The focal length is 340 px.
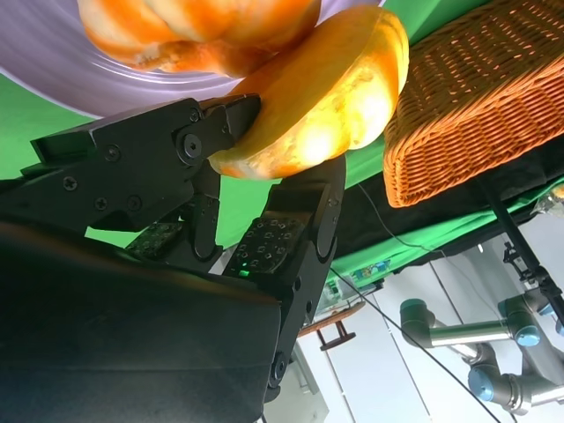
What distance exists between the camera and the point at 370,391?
73.86 inches

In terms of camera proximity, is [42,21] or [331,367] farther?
[331,367]

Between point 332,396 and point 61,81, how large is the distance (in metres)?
2.079

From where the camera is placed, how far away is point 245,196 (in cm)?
39.4

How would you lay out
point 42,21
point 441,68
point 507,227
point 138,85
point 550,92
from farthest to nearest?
point 507,227 → point 550,92 → point 441,68 → point 138,85 → point 42,21

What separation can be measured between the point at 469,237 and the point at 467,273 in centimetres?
68.6

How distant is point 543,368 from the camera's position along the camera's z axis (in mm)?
1404

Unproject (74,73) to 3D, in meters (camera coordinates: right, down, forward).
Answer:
(-0.106, -0.068, 0.169)

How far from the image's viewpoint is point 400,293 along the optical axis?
1896 millimetres

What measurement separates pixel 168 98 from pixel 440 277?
1.902 metres

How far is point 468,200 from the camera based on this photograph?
80.7cm

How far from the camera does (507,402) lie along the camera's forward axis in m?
1.410

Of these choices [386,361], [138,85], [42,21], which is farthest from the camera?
[386,361]

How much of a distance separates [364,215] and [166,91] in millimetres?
712

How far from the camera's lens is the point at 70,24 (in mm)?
151

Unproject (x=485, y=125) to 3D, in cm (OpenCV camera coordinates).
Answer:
(22.0, -9.4, 37.6)

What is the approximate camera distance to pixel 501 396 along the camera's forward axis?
1.409 meters

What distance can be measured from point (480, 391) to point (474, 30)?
163.2 centimetres

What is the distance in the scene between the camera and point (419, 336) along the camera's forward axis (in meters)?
1.373

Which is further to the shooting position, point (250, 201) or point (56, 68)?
point (250, 201)

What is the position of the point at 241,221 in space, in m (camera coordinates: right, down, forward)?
(-0.060, 0.015, 0.455)

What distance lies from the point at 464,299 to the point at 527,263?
1159 millimetres

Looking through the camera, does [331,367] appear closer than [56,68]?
No
